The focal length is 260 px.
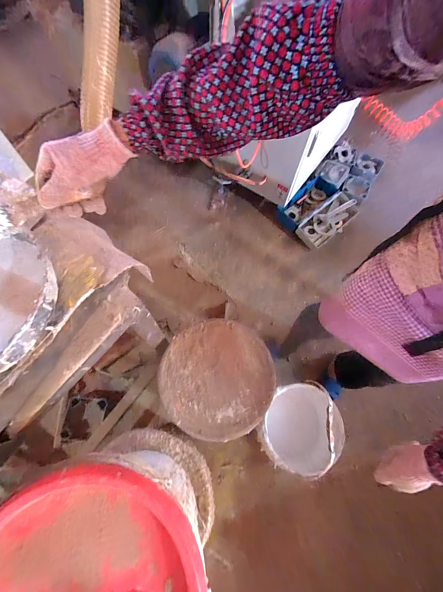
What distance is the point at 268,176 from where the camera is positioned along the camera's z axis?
1.226 metres

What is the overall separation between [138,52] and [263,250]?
1.067 m

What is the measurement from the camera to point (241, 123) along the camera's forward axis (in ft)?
0.992

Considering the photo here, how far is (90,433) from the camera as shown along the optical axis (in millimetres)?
948

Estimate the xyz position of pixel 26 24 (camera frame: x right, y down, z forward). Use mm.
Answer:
(-1040, -1447, 1384)

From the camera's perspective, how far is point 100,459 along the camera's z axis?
38.6 cm

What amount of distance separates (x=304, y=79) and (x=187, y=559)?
1.780 ft

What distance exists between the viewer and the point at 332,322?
67.3 centimetres

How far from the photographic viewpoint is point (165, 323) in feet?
3.720

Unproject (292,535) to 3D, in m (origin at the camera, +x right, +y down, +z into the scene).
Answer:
(0.250, 0.841, 0.913)

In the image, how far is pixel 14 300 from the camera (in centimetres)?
41.8

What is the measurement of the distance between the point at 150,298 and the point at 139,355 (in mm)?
249

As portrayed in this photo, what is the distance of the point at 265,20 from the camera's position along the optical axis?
0.242m

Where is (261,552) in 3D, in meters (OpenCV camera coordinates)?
(0.133, 0.847, 0.857)

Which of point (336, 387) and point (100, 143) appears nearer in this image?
point (100, 143)

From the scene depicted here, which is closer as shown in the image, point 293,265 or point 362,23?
point 362,23

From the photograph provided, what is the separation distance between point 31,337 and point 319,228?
1275 mm

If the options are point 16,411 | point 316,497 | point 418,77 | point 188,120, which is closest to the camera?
point 418,77

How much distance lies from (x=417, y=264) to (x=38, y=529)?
705mm

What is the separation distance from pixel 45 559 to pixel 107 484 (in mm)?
101

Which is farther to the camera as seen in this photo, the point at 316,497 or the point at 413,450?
the point at 316,497

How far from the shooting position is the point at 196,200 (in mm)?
1485

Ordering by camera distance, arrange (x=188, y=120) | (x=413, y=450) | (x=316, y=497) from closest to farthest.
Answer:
1. (x=188, y=120)
2. (x=413, y=450)
3. (x=316, y=497)
